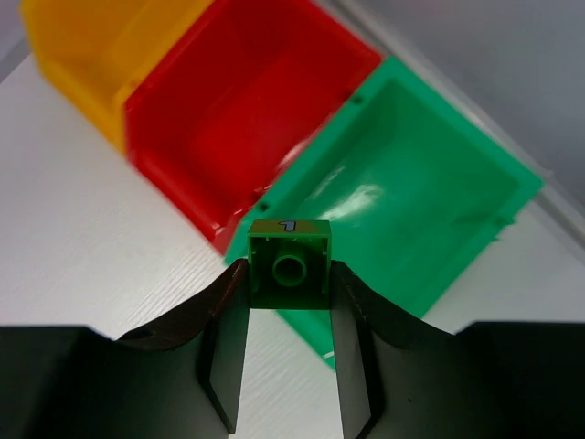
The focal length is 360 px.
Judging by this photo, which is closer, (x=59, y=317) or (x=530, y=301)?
(x=530, y=301)

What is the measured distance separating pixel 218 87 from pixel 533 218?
0.276 m

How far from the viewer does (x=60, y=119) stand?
0.346 metres

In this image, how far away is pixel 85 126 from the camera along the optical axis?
342 millimetres

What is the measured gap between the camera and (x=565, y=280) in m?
0.274

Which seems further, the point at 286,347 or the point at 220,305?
the point at 286,347

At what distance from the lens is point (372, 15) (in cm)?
33.2

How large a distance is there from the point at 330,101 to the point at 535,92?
15.4 centimetres

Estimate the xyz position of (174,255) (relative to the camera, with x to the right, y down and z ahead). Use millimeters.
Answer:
(-102, 33, 320)

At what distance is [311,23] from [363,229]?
0.515 feet

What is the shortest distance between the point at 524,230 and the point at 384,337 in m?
0.270

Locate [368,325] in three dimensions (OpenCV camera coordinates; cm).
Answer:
(1.8, 2.4, 8.0)

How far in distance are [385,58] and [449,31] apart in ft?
0.370

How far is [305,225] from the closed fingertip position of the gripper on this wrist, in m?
0.019

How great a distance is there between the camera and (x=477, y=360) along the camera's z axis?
35mm

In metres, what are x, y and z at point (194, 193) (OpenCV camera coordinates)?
(-0.073, -0.019, 0.278)

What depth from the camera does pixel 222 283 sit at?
0.381ft

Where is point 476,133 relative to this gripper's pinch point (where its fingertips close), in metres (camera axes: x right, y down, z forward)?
(0.111, -0.070, 0.062)

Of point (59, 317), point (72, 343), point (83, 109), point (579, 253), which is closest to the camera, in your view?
point (72, 343)

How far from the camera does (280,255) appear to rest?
13.8 centimetres

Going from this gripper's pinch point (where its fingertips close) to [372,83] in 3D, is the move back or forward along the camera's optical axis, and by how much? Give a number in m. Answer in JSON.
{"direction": "forward", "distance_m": 0.073}

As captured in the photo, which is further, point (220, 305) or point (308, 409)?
point (308, 409)

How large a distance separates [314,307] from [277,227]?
36 mm

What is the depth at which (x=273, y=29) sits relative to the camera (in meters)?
0.295

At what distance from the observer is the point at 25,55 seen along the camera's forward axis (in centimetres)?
36.7

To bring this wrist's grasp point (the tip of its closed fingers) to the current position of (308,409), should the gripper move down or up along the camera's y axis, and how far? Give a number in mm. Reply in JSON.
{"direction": "down", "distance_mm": 136}

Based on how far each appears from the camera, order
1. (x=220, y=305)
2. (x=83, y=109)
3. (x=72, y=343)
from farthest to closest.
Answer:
(x=83, y=109) → (x=220, y=305) → (x=72, y=343)
